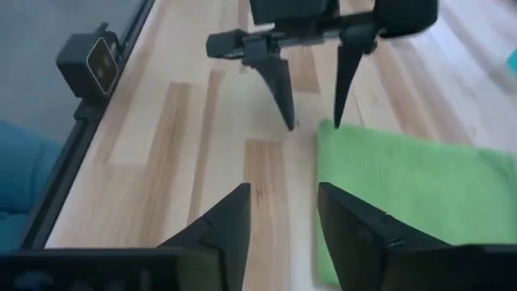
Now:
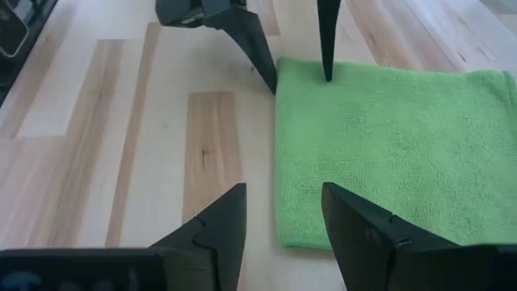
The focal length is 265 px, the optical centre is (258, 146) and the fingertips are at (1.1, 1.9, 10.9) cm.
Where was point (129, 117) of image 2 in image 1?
[197, 156]
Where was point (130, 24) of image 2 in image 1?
[195, 70]
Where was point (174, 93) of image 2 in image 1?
[233, 137]
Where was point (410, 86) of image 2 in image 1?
[427, 154]
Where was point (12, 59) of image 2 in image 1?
[105, 96]
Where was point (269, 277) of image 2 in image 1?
out of view
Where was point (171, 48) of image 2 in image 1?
[230, 97]
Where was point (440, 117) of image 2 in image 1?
[452, 185]
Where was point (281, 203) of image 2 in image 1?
[321, 243]
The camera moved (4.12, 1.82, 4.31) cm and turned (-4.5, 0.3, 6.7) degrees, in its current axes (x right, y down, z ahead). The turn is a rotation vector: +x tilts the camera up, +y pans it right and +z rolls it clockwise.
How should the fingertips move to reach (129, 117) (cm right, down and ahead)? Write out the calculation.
Same point in image 1: (197, 156)
Lens distortion: small
Without the rotation = (197, 156) rotated by (4.5, -0.3, -6.7) degrees = (196, 142)
Shift in x = 196 − 129 = 67 px
Pixels from centre = 196 − 258 = -62 px
Depth = (focal length × move right − pixels from centre × move ahead) ÷ shift = (265 × 4.12 − (-62) × 4.31) ÷ 67 = (1091.8 − (-267.22)) ÷ 67 = 1359.02 ÷ 67 = 20.3 cm
Right of the camera = (x − centre x) × depth ÷ focal length = (129 − 258) × 20.3 ÷ 265 = -9.9 cm
Down from the camera = (y − centre y) × depth ÷ focal length = (117 − 146) × 20.3 ÷ 265 = -2.2 cm
Offset = (right, down, depth) − fingertips = (-9.9, -2.2, 20.3) − (1.1, 1.9, 10.9) = (-11.0, -4.1, 9.4) cm
Would closing now pinch that exact spot? no
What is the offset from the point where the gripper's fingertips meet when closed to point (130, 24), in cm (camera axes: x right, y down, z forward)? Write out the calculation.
Same point in image 1: (195, 70)
Lens distortion: small
Without the rotation = (195, 70) rotated by (4.5, -0.3, -6.7) degrees = (182, 55)
Shift in x = 182 − 130 = 52 px
Pixels from centre = 182 − 258 = -76 px
Depth = (focal length × move right − pixels from centre × move ahead) ÷ shift = (265 × 4.12 − (-76) × 4.31) ÷ 52 = (1091.8 − (-327.56)) ÷ 52 = 1419.36 ÷ 52 = 27.3 cm
Right of the camera ≈ -13.3 cm
Down from the camera ≈ -12.8 cm
Offset = (right, down, depth) − fingertips = (-13.3, -12.8, 27.3) − (1.1, 1.9, 10.9) = (-14.4, -14.7, 16.4) cm
Would closing now pinch that exact spot? no
